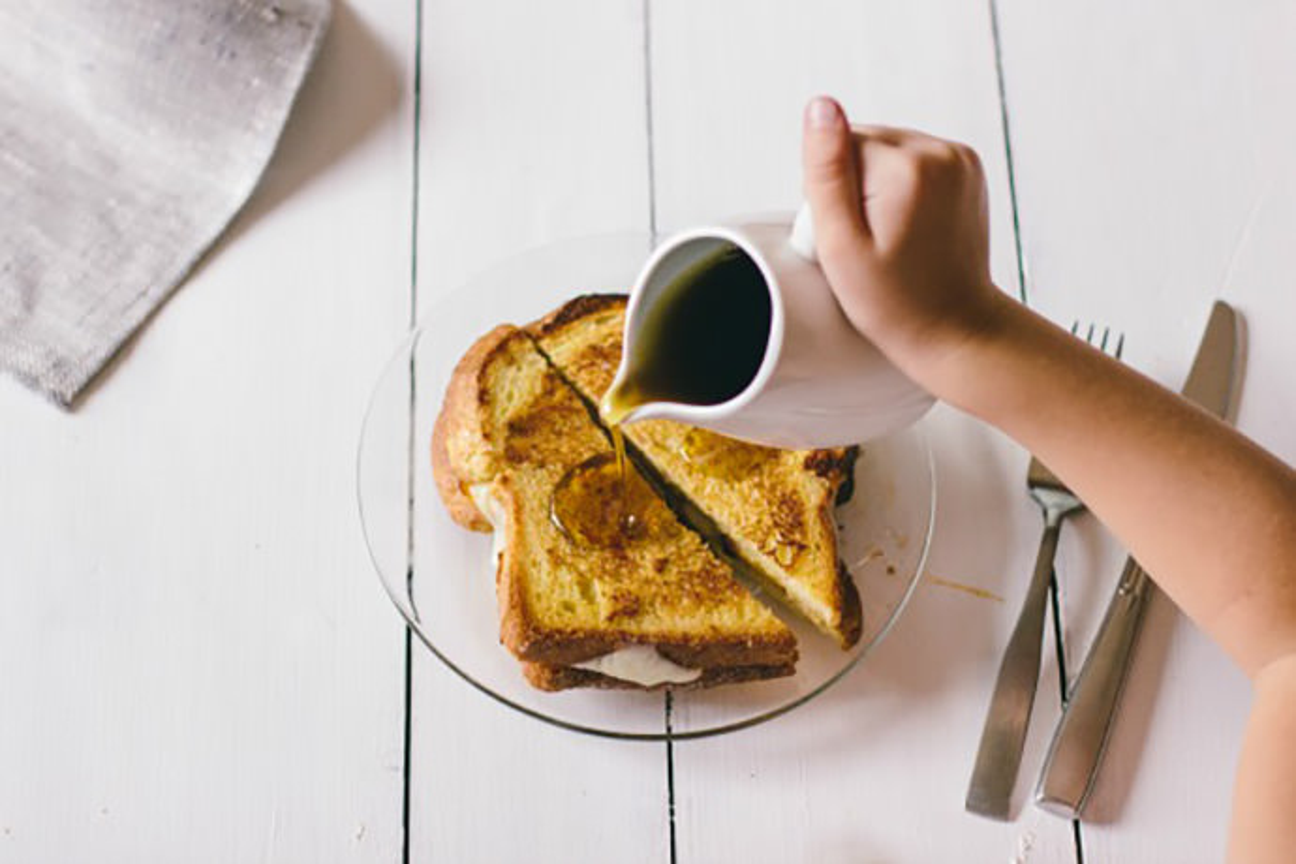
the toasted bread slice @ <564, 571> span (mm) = 149
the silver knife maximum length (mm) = 207
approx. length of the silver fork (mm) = 193
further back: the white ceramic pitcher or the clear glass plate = clear glass plate
